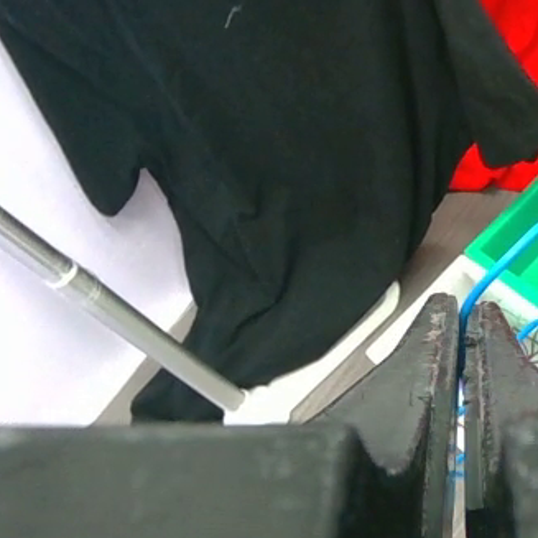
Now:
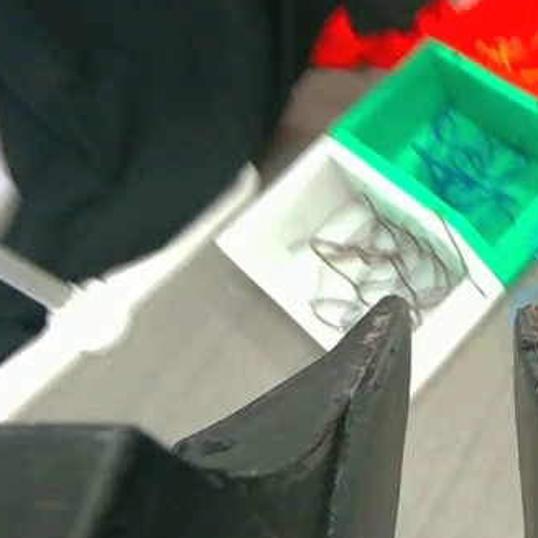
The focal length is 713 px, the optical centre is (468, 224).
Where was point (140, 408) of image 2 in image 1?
hidden
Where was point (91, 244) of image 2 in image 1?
[258, 353]
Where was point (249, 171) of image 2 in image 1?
[394, 289]
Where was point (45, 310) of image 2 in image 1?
[222, 412]
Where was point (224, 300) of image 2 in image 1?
hidden
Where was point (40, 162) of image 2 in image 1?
[219, 281]
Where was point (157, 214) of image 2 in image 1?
[314, 327]
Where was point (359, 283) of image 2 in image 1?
hidden
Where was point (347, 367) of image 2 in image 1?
on the gripper
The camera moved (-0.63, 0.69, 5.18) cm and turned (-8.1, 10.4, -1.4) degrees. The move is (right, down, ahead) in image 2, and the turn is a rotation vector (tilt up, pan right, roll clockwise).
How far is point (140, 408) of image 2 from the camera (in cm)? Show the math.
Same point in image 1: hidden, so can't triangulate
Depth by eye ≈ 57.0 cm
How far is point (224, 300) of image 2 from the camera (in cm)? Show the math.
Same point in image 1: hidden, so can't triangulate
Depth by eye ≈ 60.3 cm
